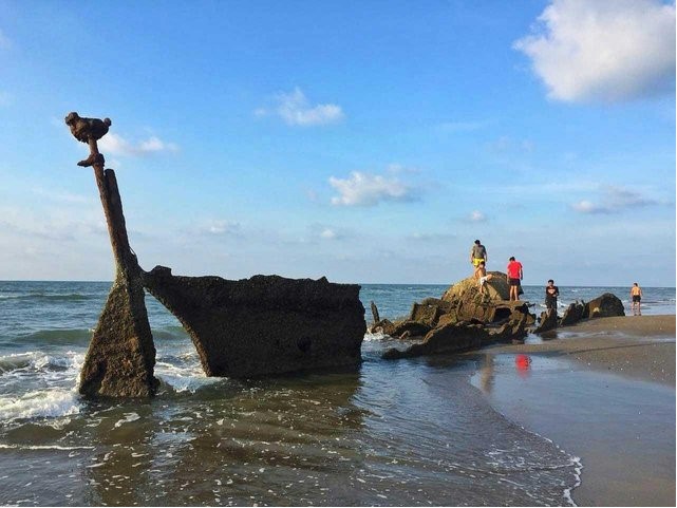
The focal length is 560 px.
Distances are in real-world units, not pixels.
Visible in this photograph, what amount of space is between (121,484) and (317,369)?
6.03 metres

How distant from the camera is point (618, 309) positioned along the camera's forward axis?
22.7 metres

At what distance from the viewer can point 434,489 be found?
180 inches

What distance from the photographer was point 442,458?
5359mm

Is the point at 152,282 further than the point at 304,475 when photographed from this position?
Yes

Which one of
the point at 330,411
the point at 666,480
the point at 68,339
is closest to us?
the point at 666,480

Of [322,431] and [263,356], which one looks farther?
[263,356]

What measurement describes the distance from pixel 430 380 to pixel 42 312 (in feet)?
82.7

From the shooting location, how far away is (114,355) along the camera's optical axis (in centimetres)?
815

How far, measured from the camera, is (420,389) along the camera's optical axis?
887cm

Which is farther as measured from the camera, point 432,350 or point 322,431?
point 432,350

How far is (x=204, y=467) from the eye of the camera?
5105 millimetres

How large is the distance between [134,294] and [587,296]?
71650 mm

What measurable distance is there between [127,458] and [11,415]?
2724 millimetres

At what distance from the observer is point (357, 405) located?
7.70 metres

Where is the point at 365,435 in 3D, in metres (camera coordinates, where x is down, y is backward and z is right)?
(2.01, -6.16, 0.30)

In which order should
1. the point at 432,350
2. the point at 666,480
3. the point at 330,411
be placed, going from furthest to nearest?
1. the point at 432,350
2. the point at 330,411
3. the point at 666,480

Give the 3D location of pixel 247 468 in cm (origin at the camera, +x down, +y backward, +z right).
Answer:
(195, -507, -83)

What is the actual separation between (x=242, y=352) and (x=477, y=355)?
5.70 metres

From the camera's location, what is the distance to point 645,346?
41.9 feet

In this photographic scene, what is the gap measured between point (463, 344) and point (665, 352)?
429 cm

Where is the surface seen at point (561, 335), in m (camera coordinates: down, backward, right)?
(2.38, -16.31, 6.53)

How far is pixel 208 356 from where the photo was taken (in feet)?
30.7
